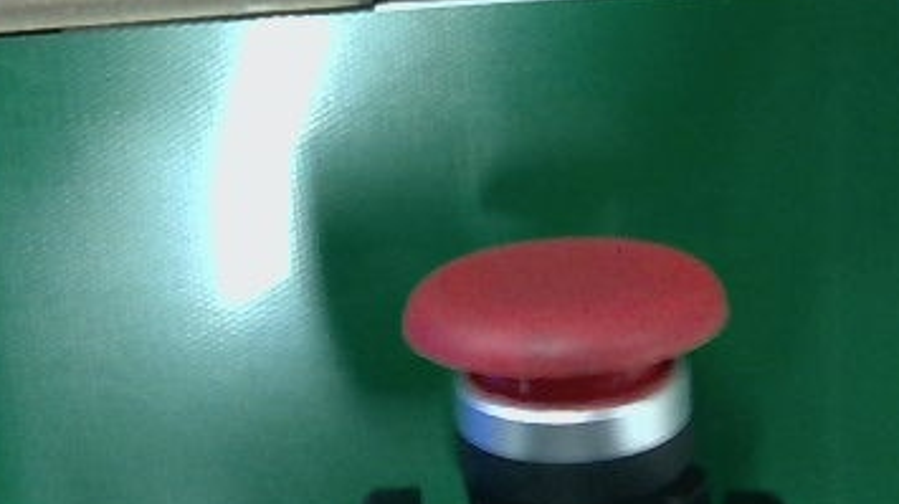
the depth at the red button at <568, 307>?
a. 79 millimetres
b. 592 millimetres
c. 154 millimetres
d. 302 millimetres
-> c
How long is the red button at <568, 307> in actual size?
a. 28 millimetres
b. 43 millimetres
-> b
